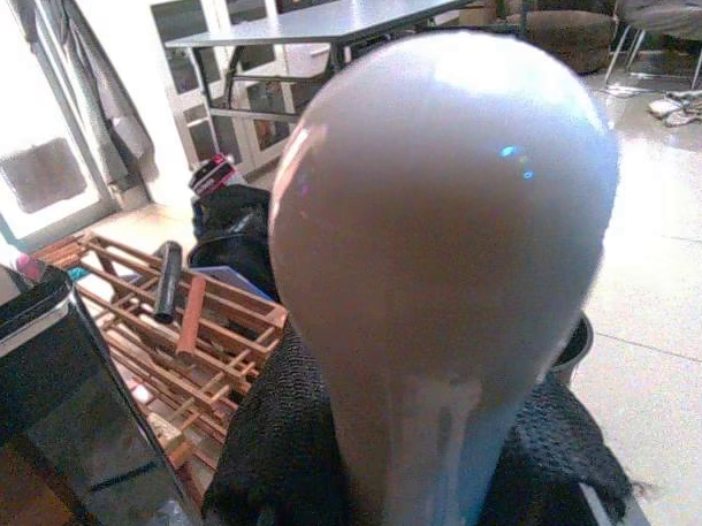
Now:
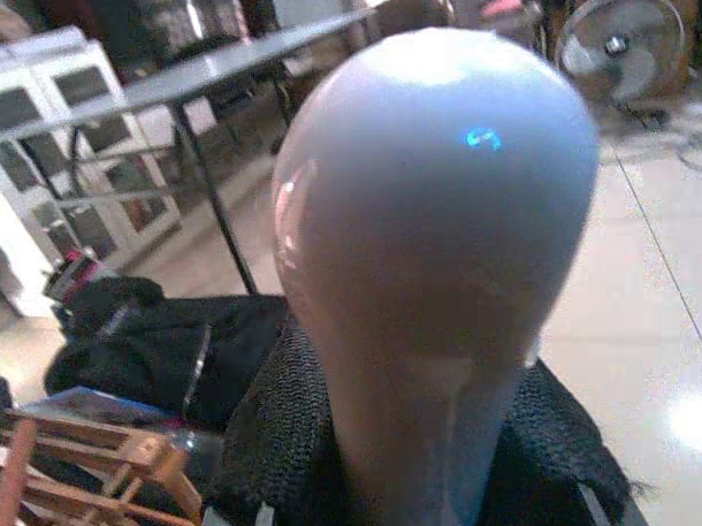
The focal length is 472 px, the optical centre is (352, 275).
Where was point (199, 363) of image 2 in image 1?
hidden
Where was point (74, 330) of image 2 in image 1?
[204, 223]
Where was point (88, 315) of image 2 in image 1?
[214, 213]
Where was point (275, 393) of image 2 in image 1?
on the gripper
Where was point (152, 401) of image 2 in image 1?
[270, 294]
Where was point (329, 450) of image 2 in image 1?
on the gripper
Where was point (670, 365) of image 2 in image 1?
out of view
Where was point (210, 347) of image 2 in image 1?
hidden
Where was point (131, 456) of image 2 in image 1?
[274, 322]
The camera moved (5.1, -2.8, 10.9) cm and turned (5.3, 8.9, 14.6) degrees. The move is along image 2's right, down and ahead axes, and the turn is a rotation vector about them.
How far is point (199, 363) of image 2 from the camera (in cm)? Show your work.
In image 1: hidden, so can't triangulate
Depth ≈ 77.3 cm
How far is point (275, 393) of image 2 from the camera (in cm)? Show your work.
In image 1: it moves with the camera, so can't triangulate
Depth ≈ 6.5 cm
